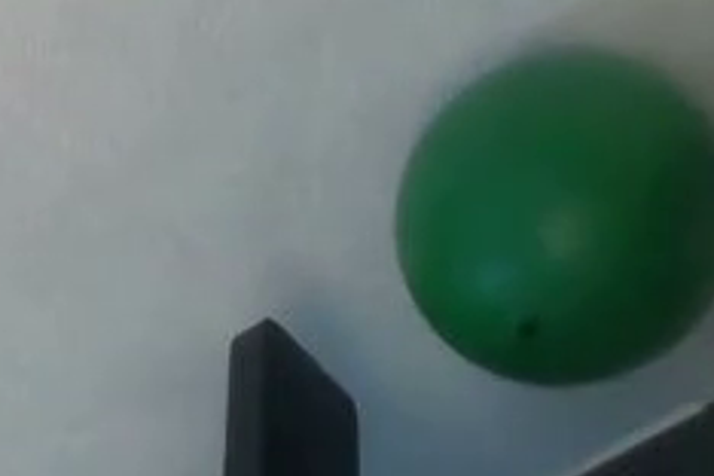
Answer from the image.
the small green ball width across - 1.6 in
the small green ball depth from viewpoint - 8.6 in
